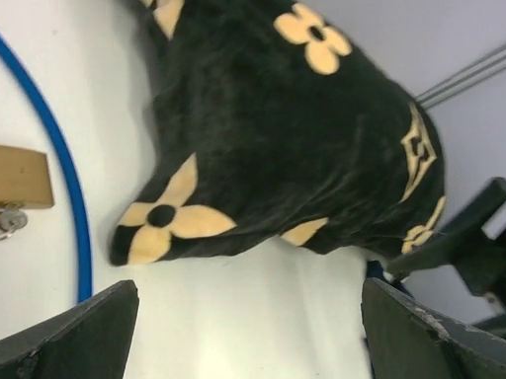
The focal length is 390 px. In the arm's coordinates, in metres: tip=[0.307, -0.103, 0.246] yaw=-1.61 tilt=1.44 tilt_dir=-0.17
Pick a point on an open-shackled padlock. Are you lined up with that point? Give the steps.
Open-shackled padlock: pixel (3, 180)
Spot straight below the gripper: (34, 369)
Gap right in the image ≈ -0.066 m
Gap up in the image ≈ 0.136 m
Image right, in the arm's axes = (cos(yaw), sin(yaw)) = (cos(-1.61), sin(-1.61)) = (-0.039, -0.999)
Image up, in the arm's axes = (-sin(yaw), cos(yaw)) = (0.999, -0.039)
Move = gap right × image right + gap up × image up = -0.066 × (-0.039, -0.999) + 0.136 × (0.999, -0.039) = (0.138, 0.061) m
Goal = tip + move = (0.307, -0.103) + (0.138, 0.061) = (0.445, -0.042) m
Length of the move = √(0.138² + 0.061²) = 0.151 m
Lined up (within 0.02 m)? 0.151 ≥ 0.02, so no
